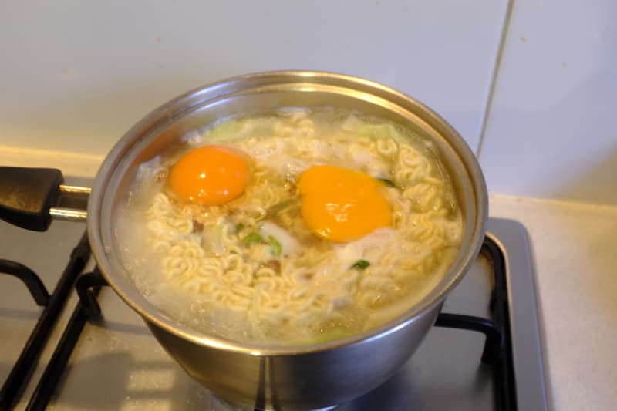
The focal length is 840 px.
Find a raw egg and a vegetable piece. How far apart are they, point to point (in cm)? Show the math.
Raw egg: at (342, 203), depth ≈ 40.7 cm
Vegetable piece: at (279, 237), depth ≈ 40.3 cm
Difference in the image plane ≈ 3.4 cm
Depth difference = 40.7 - 40.3 = 0.4 cm
Total distance = √(difference in the image plane² + depth difference²) = √(3.4² + 0.4²) = 3.4 cm
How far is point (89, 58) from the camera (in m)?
0.476
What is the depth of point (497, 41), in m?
0.440
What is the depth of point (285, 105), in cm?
44.4
